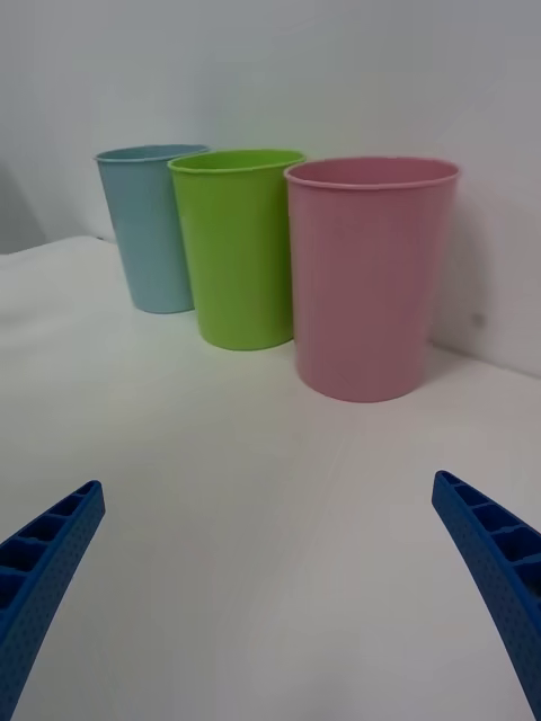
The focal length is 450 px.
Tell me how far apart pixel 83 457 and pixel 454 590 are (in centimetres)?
33.4

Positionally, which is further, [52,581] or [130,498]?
[130,498]

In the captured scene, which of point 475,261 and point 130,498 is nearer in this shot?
point 130,498

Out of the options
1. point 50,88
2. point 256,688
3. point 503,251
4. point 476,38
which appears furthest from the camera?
point 50,88

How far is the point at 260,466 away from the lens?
1.324ft

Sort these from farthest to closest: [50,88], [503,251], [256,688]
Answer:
[50,88] → [503,251] → [256,688]

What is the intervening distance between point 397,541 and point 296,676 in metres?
0.120

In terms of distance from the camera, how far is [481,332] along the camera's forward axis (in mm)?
524

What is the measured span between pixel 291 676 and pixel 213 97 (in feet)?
2.246

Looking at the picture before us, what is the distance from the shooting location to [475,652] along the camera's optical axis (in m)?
0.265

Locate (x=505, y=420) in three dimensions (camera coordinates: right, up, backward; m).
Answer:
(0.240, -0.057, -0.441)

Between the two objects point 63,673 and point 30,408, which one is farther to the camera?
point 30,408

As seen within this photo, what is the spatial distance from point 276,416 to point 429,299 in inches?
7.63

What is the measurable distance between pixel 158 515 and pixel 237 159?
0.462 meters

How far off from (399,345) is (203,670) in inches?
12.65

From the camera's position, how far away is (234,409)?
47.7cm

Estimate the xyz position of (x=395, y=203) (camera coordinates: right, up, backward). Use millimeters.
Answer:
(105, 131, -359)

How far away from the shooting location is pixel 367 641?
10.75 inches

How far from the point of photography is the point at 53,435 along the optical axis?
0.454 meters

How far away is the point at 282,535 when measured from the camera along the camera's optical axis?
0.341m

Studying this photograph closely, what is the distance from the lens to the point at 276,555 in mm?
327

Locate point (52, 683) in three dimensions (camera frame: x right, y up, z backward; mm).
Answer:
(-128, -191, -262)

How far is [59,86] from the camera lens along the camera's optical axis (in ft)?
2.829
